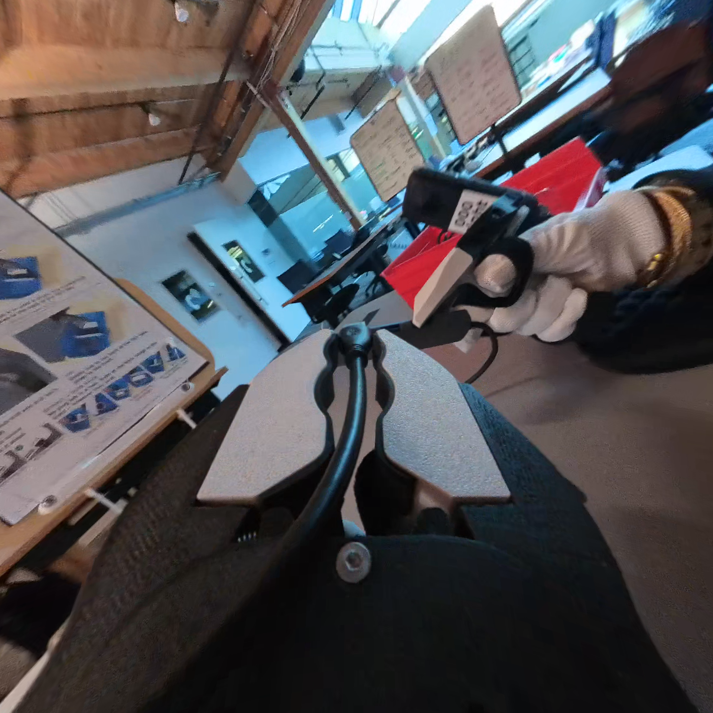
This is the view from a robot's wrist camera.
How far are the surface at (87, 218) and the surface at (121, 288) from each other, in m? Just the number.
4.698
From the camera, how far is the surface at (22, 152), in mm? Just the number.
3064
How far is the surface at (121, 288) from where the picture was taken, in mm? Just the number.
481
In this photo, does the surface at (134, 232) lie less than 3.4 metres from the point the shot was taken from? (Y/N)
N
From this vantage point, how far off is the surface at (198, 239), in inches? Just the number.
191.9
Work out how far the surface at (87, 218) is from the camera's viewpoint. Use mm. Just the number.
3734
